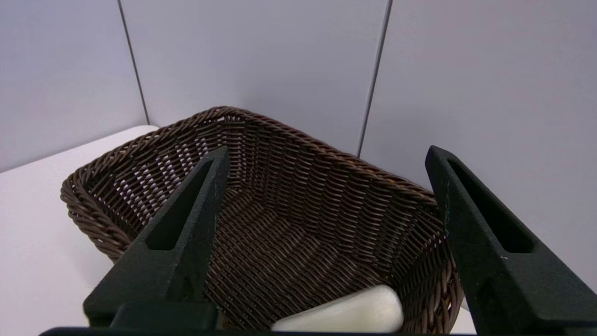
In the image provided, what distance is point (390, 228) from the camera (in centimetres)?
27.4

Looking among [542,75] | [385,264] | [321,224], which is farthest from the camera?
[321,224]

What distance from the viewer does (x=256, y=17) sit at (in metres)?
0.30

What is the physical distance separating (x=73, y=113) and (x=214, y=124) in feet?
0.85

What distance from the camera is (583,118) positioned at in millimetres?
178

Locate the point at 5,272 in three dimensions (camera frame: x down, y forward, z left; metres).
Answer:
(0.091, 0.268, 0.257)

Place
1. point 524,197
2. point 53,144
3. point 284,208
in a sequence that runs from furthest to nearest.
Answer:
point 53,144 → point 284,208 → point 524,197

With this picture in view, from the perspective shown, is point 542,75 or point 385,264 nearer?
point 542,75

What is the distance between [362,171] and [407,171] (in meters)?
0.04

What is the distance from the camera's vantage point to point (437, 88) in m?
0.22

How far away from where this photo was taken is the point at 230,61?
35.6 cm

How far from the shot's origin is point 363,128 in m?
0.28

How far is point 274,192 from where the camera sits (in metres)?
0.36

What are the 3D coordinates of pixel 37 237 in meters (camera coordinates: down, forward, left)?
(0.068, 0.301, 0.258)

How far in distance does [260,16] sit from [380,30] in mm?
127

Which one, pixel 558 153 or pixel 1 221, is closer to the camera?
pixel 558 153

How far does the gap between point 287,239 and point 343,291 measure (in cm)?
7.9

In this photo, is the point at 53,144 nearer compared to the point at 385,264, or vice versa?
the point at 385,264

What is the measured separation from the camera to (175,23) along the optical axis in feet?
1.27

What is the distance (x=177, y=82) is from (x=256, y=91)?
0.530 feet

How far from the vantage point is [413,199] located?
0.824 feet

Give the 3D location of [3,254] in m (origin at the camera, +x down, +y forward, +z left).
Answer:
(0.080, 0.282, 0.272)

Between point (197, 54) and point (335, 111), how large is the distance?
0.21 meters
